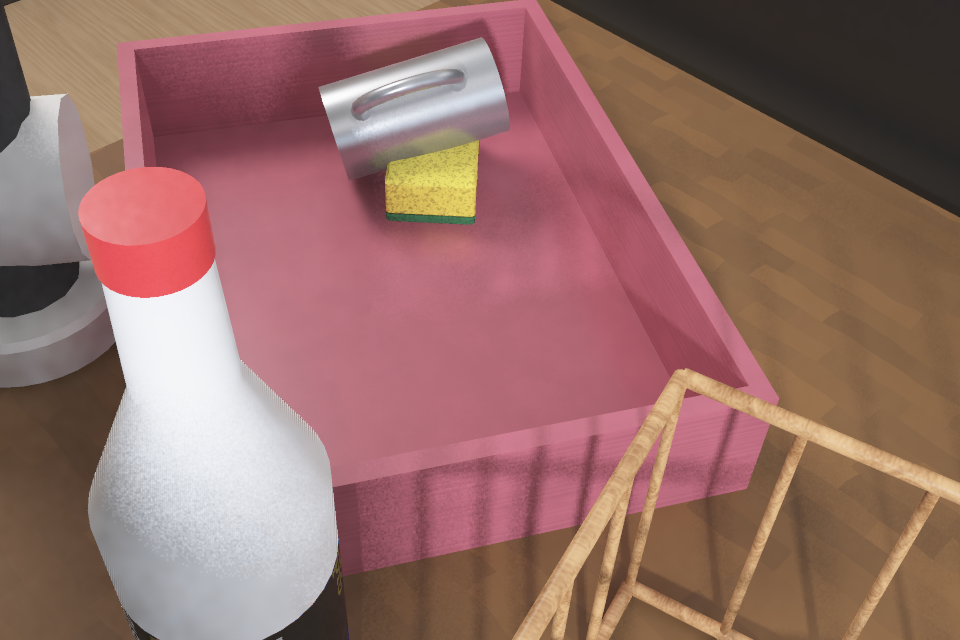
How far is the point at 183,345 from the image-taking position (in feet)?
0.899

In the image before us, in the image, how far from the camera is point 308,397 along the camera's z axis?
0.605 metres

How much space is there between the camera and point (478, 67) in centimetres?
69.1

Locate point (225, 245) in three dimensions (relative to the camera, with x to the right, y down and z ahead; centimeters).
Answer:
(-16.6, -4.9, 69.3)

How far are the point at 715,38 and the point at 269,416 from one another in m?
0.670

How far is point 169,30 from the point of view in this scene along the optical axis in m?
2.074

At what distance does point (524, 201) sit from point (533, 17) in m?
0.141

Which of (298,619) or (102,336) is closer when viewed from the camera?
(298,619)

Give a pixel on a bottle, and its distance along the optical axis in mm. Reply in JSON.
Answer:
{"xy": [200, 442], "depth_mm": 296}

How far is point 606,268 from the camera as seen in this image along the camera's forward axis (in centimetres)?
69.0

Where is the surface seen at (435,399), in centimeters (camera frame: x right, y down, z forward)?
(-2.5, 4.5, 60.7)

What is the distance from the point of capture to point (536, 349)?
25.10 inches

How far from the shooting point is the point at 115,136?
1827mm

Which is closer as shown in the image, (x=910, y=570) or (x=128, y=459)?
(x=128, y=459)

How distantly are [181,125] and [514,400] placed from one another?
34.3 cm

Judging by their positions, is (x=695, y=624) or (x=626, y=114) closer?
(x=695, y=624)

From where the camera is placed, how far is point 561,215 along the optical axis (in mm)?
727

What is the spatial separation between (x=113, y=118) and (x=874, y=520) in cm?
162.0
